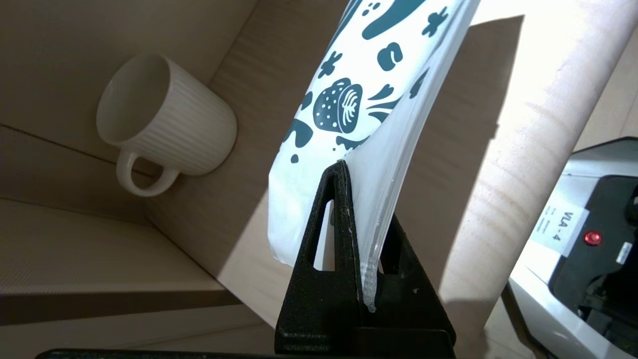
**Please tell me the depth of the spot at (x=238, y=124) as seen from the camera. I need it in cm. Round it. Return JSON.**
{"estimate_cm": 35}

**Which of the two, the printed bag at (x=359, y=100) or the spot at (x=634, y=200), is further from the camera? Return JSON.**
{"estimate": "spot at (x=634, y=200)"}

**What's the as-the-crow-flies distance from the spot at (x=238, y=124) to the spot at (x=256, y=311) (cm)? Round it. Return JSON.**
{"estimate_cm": 19}

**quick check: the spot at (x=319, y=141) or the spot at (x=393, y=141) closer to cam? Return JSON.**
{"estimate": "spot at (x=393, y=141)"}

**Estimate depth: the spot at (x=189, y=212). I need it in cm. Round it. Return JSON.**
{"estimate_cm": 34}

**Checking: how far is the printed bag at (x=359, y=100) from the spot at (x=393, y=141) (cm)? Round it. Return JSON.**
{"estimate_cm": 7}

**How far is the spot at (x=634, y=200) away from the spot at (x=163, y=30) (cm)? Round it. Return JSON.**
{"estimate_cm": 82}

